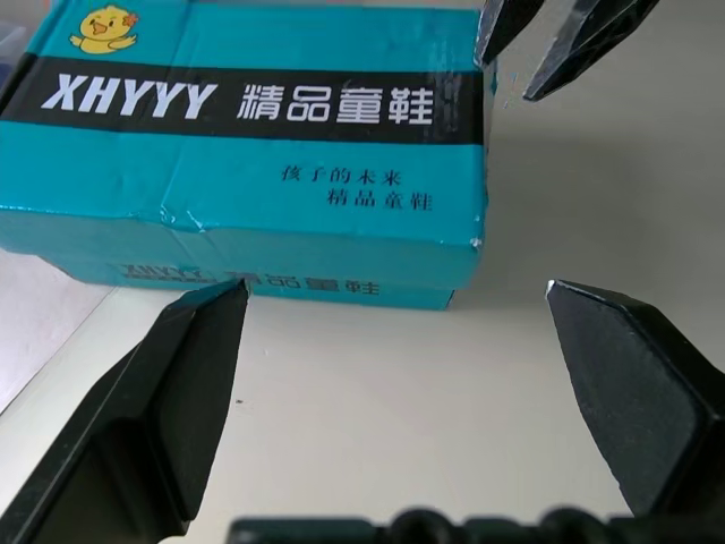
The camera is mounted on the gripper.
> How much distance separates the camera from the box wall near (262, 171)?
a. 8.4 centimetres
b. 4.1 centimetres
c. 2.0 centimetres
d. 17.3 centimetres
d.
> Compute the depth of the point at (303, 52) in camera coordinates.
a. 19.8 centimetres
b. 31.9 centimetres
a.
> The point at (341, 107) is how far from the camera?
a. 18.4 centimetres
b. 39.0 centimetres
a.
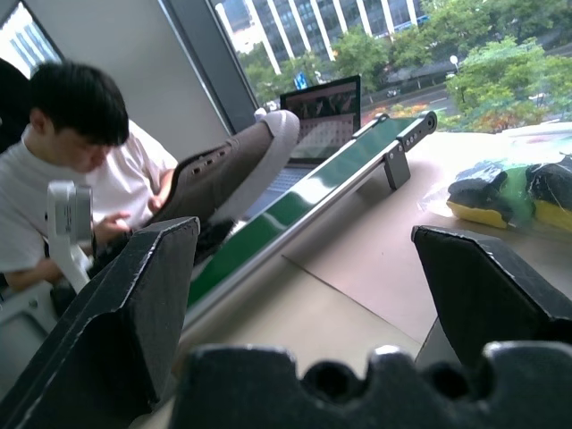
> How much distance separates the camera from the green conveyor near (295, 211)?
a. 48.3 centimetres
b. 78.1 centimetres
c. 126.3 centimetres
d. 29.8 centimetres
a.
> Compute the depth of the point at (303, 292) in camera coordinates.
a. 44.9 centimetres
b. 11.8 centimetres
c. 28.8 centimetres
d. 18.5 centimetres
a.
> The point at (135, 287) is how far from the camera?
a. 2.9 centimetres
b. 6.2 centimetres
b.
